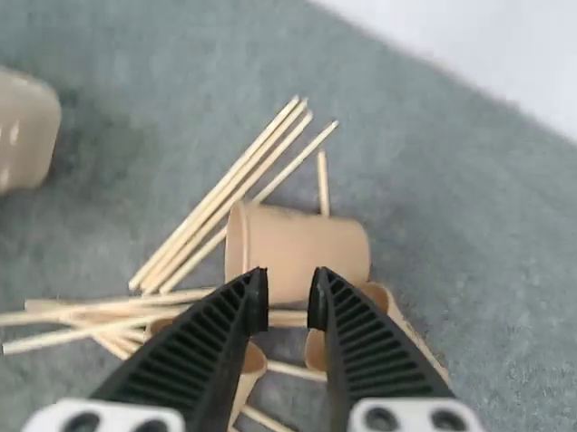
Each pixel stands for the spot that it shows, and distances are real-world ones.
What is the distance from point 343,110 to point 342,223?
0.378 ft

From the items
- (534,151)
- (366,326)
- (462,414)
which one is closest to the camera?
(462,414)

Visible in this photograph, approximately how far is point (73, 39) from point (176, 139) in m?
0.105

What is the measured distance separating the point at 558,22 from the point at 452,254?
0.650 feet

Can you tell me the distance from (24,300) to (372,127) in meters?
0.288

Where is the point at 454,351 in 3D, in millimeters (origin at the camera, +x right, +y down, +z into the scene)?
(133, 110, 336)

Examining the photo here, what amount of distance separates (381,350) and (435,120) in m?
0.310

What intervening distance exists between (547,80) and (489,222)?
0.135 meters

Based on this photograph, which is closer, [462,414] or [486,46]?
[462,414]

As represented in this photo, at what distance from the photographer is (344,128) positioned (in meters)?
0.343

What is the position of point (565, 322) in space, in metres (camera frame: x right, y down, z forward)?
(0.242, 0.094, 0.364)

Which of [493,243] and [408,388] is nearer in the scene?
[408,388]

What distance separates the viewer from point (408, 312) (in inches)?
13.13

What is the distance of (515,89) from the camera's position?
1.243 ft

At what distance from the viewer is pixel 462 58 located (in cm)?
37.5

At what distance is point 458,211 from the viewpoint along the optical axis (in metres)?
0.356

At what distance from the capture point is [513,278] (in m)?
0.358

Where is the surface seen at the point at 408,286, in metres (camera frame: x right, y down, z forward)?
(0.097, 0.057, 0.336)

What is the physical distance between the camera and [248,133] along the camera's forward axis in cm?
32.3

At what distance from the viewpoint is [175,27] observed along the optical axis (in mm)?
323

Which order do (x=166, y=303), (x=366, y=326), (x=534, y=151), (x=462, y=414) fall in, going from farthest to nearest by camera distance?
(x=534, y=151)
(x=166, y=303)
(x=366, y=326)
(x=462, y=414)

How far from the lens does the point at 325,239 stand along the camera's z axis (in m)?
0.257

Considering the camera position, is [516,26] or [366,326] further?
[516,26]
